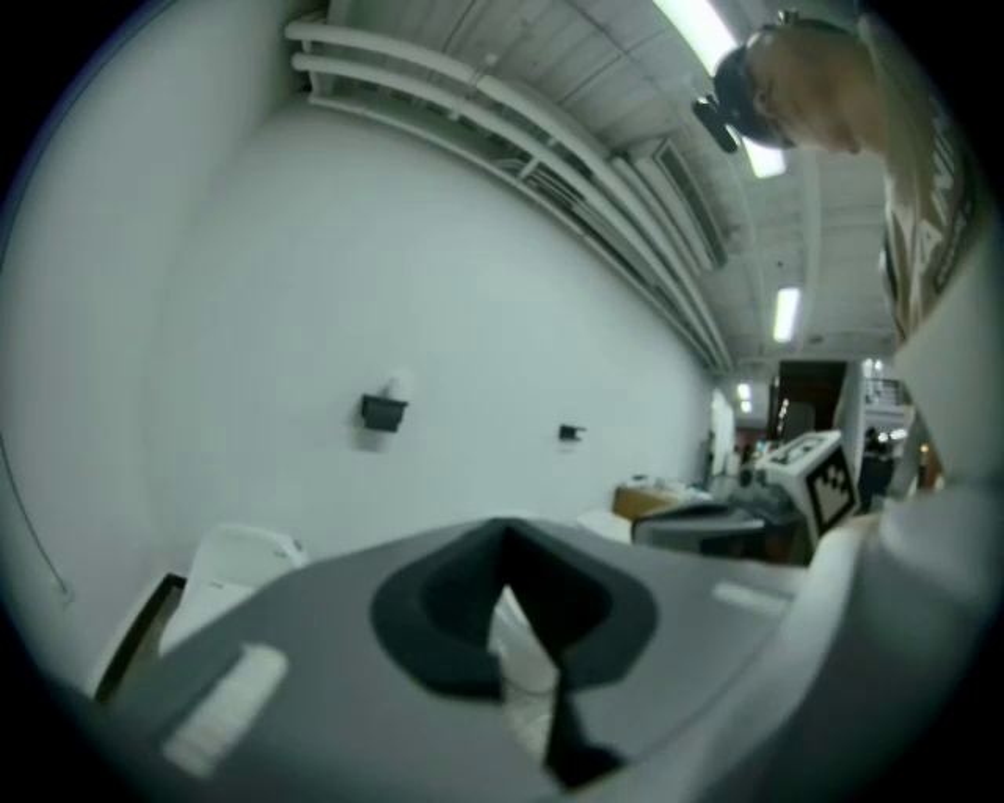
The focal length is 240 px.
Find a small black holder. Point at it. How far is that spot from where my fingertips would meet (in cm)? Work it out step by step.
Where the fingertips would meet: pixel (520, 510), depth: about 11.0 cm
Small black holder: pixel (381, 414), depth: about 84.5 cm
Ahead = object depth - fingertip depth = 84.5 - 11.0 = 73.5 cm
Right of the fingertips: about -47.3 cm
Down from the fingertips: about -0.2 cm
Straight-line distance = sqrt(ahead^2 + right^2 + down^2) = sqrt(73.5^2 + (-47.3)^2 + (-0.2)^2) = 87.4 cm
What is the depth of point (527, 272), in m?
1.298
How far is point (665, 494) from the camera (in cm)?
167.5
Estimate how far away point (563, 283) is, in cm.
146.0
